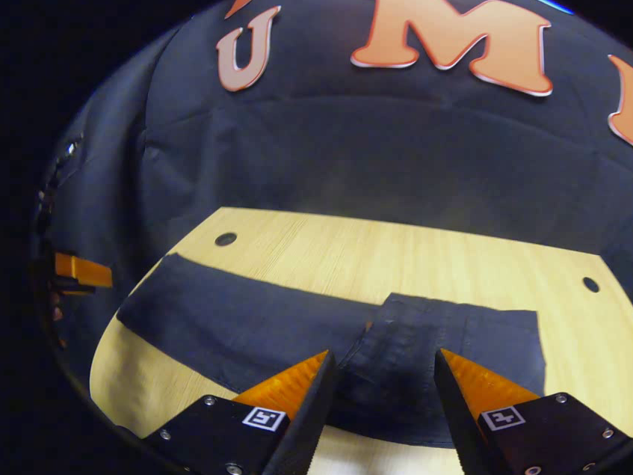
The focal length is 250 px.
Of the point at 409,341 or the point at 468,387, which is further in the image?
the point at 409,341

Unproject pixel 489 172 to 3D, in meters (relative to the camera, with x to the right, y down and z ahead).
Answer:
(0.308, -0.149, 0.345)

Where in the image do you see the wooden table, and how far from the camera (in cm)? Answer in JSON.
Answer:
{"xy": [388, 250], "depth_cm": 43.4}

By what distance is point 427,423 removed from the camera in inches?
5.56

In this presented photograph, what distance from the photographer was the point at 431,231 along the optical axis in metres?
0.474

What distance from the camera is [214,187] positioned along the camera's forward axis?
2.197 feet

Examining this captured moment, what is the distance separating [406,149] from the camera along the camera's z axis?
39.3 cm

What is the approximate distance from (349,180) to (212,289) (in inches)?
14.02

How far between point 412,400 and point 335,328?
0.135m

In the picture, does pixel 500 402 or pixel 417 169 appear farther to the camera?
pixel 417 169

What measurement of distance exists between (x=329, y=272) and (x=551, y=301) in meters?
0.412

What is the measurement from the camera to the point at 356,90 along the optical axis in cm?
35.2

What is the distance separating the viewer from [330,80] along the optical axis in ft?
1.165

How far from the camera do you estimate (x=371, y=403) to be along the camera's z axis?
17.8cm

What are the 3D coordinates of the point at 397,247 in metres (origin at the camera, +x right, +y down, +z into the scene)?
(0.154, 0.022, 0.438)

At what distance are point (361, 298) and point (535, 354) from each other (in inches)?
10.58

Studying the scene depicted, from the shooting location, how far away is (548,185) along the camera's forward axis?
0.950ft
